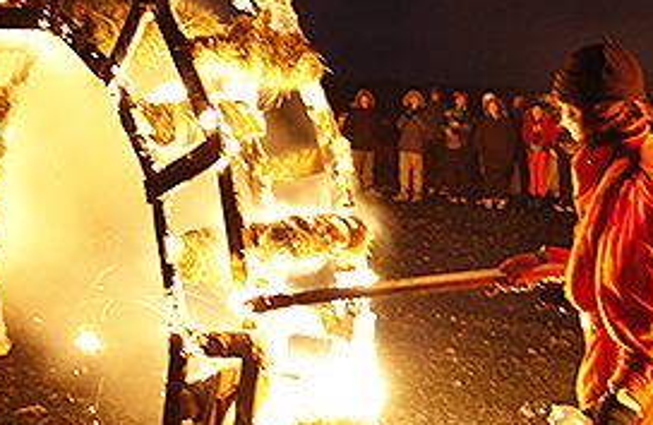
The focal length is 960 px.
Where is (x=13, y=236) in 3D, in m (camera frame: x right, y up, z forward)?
(-4.43, -0.36, 13.78)

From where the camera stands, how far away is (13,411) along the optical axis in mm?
7379

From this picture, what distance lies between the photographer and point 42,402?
7600 millimetres

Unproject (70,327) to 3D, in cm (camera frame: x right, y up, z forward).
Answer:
(-259, -118, 978)

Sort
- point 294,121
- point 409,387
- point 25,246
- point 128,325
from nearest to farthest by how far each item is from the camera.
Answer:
point 409,387
point 128,325
point 25,246
point 294,121

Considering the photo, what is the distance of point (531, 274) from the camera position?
14.5ft

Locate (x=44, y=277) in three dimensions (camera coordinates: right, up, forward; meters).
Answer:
(-3.43, -0.80, 11.81)

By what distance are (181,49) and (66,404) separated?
3598 millimetres

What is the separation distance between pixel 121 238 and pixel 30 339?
165 inches

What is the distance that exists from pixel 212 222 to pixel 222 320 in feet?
8.39

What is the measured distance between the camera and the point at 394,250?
14028 mm

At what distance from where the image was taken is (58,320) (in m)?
10.0

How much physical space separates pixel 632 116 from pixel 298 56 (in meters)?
2.16

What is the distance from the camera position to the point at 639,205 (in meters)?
3.79

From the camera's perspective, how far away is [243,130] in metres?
5.26

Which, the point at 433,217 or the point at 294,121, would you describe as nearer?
the point at 433,217

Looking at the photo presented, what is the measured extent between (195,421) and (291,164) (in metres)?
1.59

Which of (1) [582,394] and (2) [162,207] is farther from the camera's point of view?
(2) [162,207]

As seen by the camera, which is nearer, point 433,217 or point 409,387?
point 409,387

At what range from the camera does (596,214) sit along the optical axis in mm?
3883

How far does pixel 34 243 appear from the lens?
13.5 m

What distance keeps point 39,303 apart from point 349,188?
593 cm

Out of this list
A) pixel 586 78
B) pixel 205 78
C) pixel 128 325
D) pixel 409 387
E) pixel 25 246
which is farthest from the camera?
pixel 25 246
